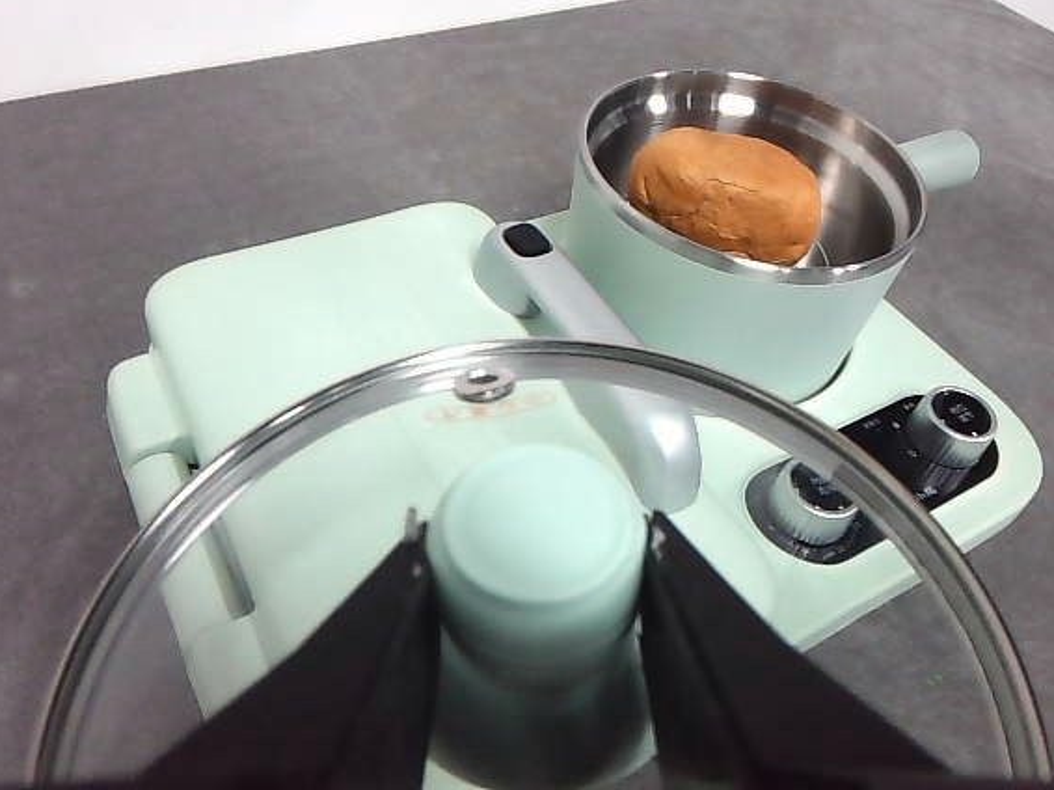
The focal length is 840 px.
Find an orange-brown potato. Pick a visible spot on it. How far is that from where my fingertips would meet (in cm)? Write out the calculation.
Where the fingertips would meet: pixel (546, 547), depth ≈ 12.3 cm
Orange-brown potato: pixel (727, 190), depth ≈ 39.0 cm
Forward = object depth - fingertip depth = 39.0 - 12.3 = 26.7 cm
Right of the fingertips ≈ 8.6 cm
Down from the fingertips ≈ -10.0 cm
Distance = √(forward² + right² + down²) = √(26.7² + 8.6² + (-10.0)²) = 29.8 cm
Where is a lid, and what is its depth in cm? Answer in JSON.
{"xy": [488, 384], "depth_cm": 19.8}
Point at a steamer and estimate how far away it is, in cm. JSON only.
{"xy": [712, 317], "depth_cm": 34.9}
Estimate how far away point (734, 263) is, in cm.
32.9
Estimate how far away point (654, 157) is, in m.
0.402
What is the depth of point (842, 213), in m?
0.428
